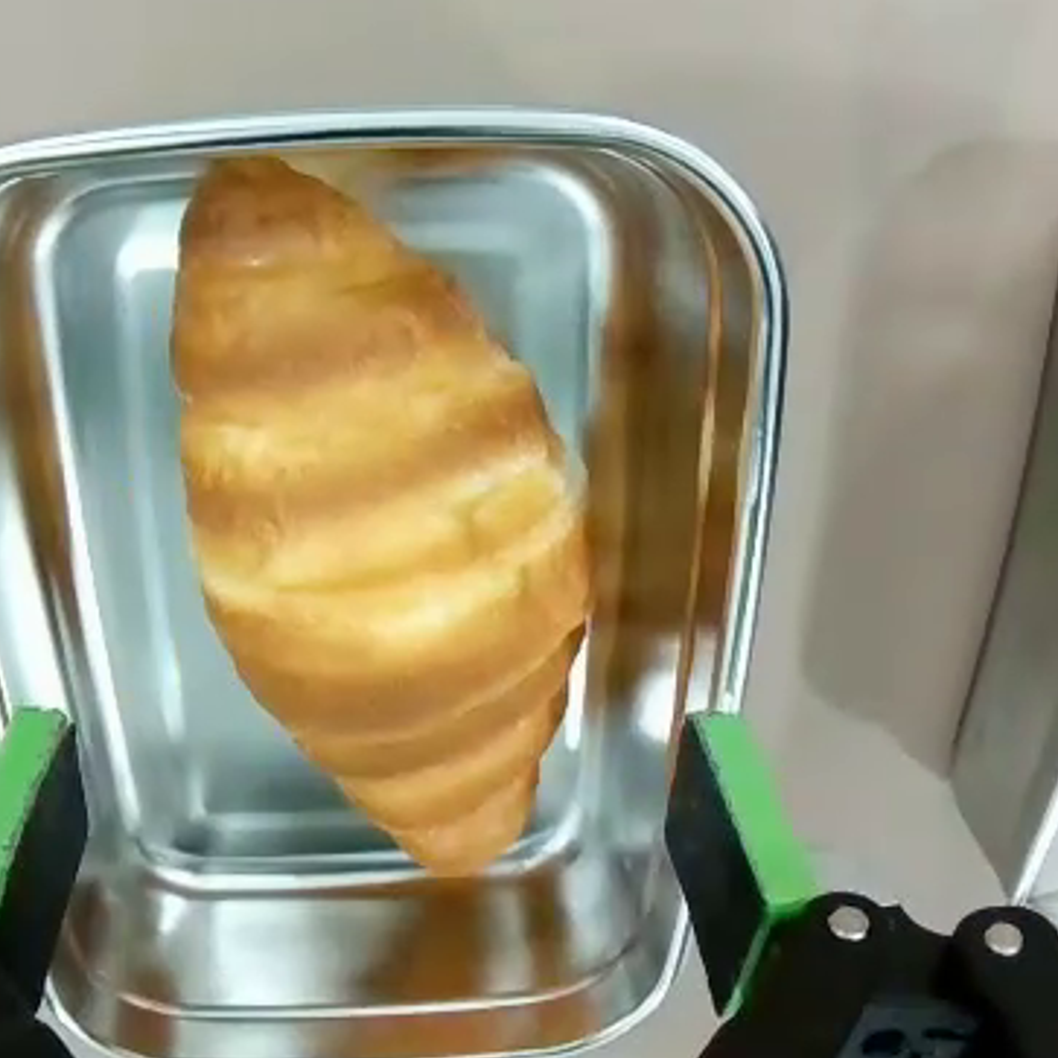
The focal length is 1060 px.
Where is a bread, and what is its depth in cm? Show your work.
Position in the image: (389, 546)
Opposite edges: (193, 541), (563, 479)
Size in the image = √((563 − 193)² + (541 − 479)²) = 375 px
True size ≈ 5.9 cm
Depth = focal length × true size ÷ size in the image = 1060 × 5.9 ÷ 375 = 16.7 cm
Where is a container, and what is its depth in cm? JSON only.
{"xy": [252, 928], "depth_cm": 22.3}
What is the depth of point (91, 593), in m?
0.206
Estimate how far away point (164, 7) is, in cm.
17.0
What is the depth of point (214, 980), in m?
0.210
